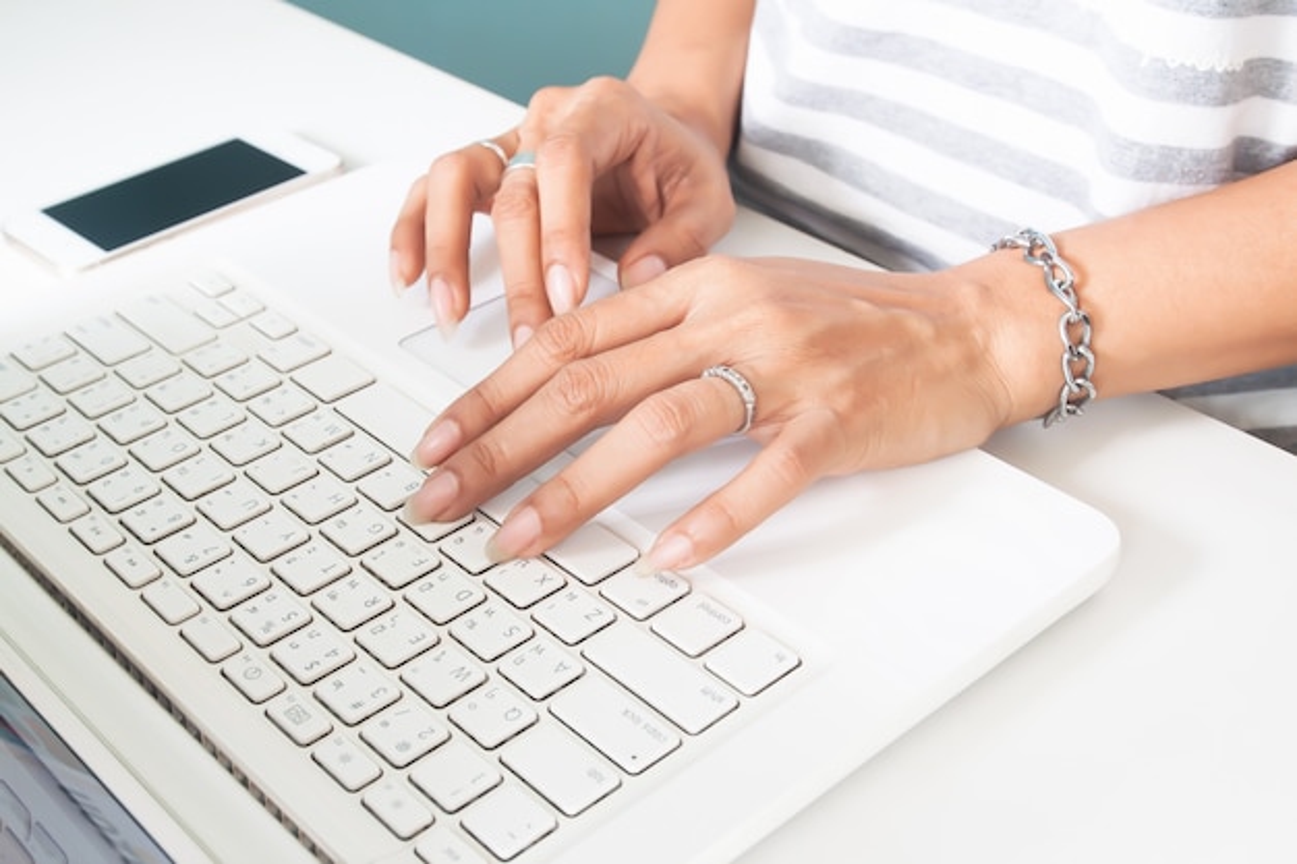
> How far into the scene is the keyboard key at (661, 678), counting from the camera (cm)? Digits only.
53.2
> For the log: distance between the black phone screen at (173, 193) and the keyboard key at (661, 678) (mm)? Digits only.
290
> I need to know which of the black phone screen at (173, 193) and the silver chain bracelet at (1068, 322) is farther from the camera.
black phone screen
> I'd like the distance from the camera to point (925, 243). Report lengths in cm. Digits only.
74.8
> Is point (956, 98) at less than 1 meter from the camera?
Yes.
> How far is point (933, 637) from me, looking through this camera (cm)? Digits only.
54.6
